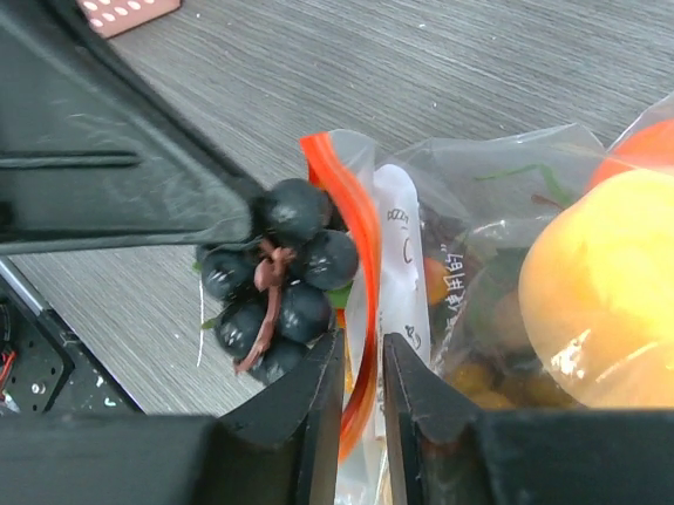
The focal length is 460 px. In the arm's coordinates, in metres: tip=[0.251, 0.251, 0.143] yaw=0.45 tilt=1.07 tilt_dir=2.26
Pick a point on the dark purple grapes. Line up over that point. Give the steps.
Dark purple grapes: at (278, 287)
Spot straight below the gripper: (362, 341)
Offset right in the image ≈ -0.018 m
Offset up in the image ≈ 0.016 m
Image right, in the arm's axes = (cos(yaw), sin(yaw)) = (cos(0.45), sin(0.45)) = (0.900, 0.435)
Image up, in the arm's axes = (-sin(yaw), cos(yaw)) = (-0.435, 0.900)
Move = offset right · image right + offset up · image up = -0.018 · (0.900, 0.435) + 0.016 · (-0.435, 0.900) = (-0.023, 0.007) m
Goal = tip + move = (0.251, 0.251) + (-0.023, 0.007) = (0.228, 0.258) m
Length of the move = √((-0.023)² + 0.007²) = 0.024 m
Lined up before moving (within 0.02 m)? 0.024 ≥ 0.02, so no
